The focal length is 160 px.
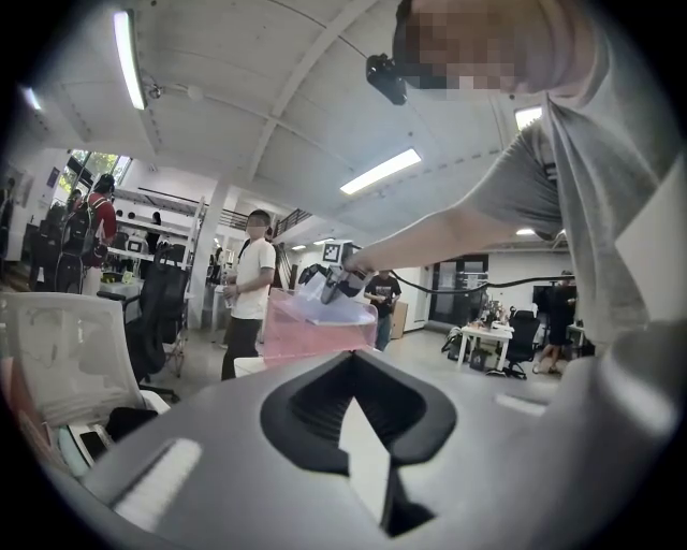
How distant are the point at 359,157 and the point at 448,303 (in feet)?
16.436

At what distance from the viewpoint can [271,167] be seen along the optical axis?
2.366m

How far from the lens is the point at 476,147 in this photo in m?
1.333

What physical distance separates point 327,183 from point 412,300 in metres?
3.655

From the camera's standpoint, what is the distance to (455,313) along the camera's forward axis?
14.986 feet

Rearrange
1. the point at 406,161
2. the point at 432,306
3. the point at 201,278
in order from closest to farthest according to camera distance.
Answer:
the point at 406,161, the point at 201,278, the point at 432,306

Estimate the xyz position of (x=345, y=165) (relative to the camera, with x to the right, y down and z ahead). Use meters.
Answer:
(-0.034, -1.661, 2.234)

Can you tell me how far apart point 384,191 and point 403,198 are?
44.3 cm

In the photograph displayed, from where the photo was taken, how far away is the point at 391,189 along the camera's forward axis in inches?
99.88

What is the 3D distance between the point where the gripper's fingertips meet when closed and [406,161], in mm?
1957

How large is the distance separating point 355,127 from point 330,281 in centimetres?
202.3

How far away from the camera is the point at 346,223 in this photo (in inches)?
157.43

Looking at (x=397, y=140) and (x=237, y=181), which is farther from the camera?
(x=237, y=181)

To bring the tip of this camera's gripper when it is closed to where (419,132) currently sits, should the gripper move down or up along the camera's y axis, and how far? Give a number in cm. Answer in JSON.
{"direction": "up", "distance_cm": 166.2}

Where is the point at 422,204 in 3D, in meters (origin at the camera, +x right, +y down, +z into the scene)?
(1.492, -1.363, 2.905)

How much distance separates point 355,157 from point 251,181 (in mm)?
2010

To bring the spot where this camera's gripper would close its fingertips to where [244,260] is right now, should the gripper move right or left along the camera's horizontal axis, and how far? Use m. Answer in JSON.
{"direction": "left", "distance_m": 0.865}

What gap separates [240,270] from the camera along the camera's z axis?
120.9 centimetres

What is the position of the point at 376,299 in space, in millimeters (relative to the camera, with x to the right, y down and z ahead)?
(375, 339, 2056)

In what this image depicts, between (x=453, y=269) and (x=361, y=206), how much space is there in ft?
13.011

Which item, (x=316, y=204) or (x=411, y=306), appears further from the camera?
(x=411, y=306)

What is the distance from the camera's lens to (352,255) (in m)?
0.451

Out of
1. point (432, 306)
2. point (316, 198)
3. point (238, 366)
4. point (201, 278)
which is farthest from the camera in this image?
point (432, 306)

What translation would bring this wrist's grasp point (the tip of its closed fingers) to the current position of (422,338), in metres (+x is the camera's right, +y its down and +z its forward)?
(1.934, 1.654, 3.684)

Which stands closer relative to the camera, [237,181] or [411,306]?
[237,181]

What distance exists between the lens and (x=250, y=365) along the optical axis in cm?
49.9

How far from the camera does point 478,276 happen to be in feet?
14.045
